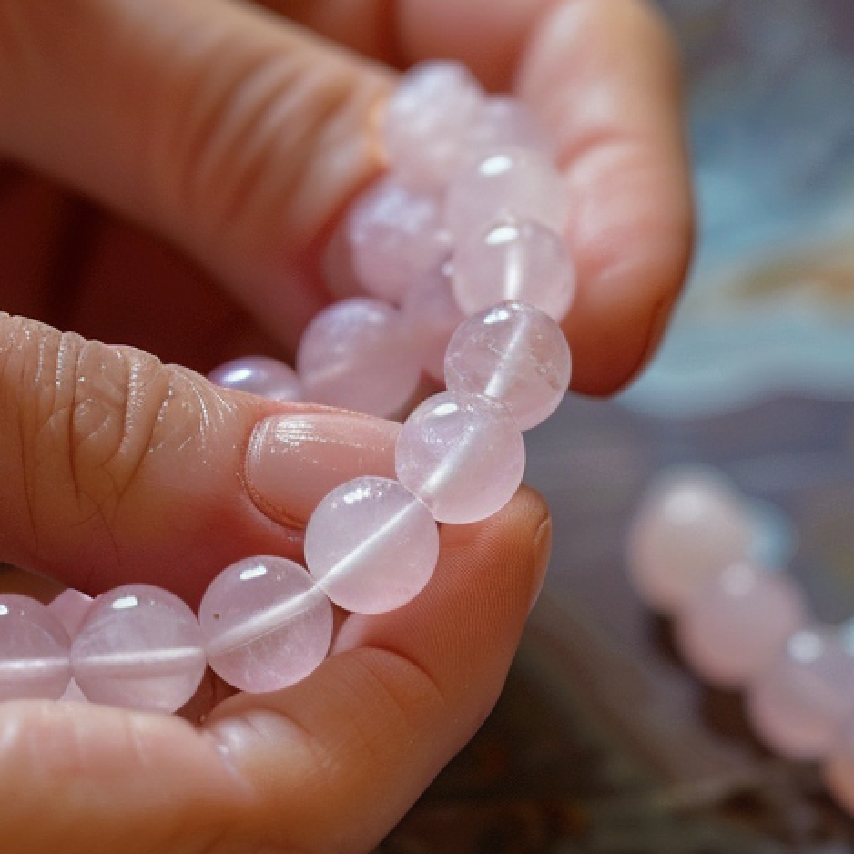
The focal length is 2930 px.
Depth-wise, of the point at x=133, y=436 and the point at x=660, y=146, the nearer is the point at x=133, y=436.
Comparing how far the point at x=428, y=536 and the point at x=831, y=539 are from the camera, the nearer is the point at x=428, y=536.
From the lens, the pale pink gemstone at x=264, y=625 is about 21.6 cm away.
